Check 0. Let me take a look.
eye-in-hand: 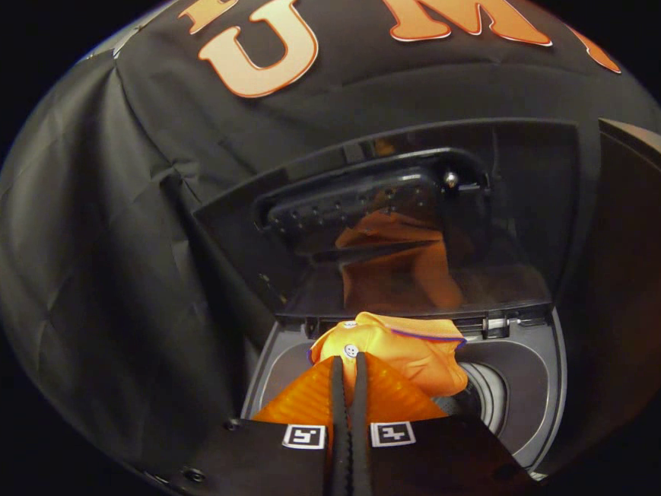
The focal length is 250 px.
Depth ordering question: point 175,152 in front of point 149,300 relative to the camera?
no

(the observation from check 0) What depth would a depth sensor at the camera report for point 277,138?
Approximately 56.1 cm.

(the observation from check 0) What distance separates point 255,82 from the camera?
Approximately 44.8 cm.

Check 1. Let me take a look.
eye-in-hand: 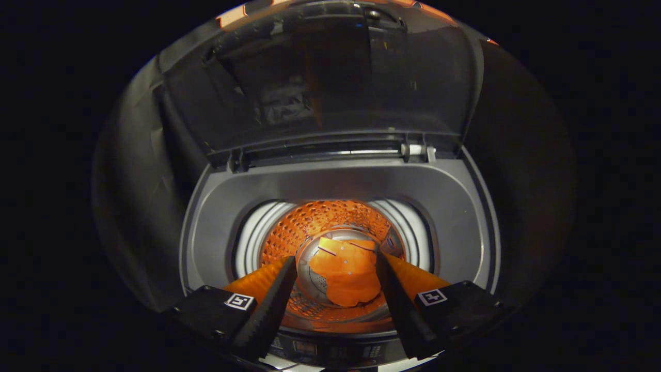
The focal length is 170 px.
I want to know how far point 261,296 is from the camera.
Approximately 7.5 cm.

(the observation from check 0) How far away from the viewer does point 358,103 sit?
Approximately 43.8 cm.

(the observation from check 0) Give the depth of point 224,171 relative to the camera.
63.9 cm, roughly.

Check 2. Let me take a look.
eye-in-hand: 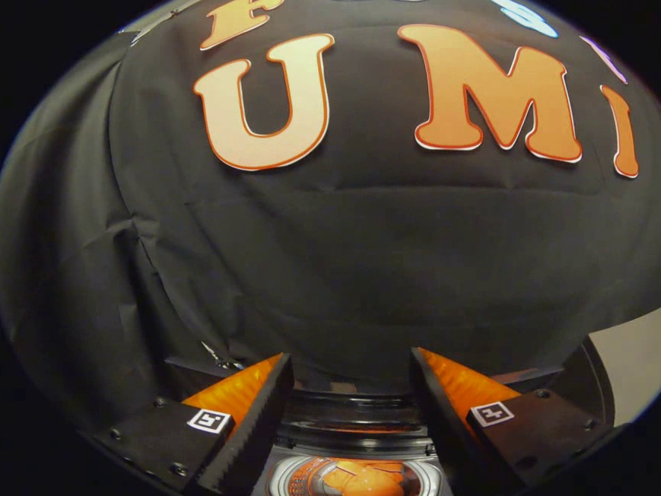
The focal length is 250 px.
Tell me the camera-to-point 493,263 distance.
The camera is 41.4 cm from point 493,263.

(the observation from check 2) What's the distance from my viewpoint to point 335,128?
Somewhere near 38.4 cm.

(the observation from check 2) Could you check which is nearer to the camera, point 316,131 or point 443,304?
That would be point 316,131.

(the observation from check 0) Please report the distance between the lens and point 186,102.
Approximately 50.7 cm.

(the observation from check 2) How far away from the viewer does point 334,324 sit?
About 57.4 cm from the camera.

